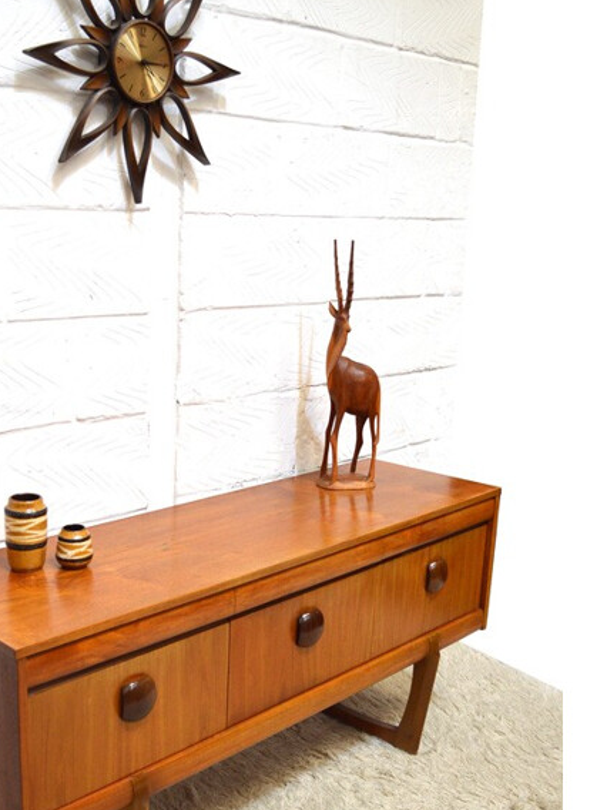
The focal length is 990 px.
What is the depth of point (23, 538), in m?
1.674
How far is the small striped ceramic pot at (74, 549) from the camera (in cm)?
170.0
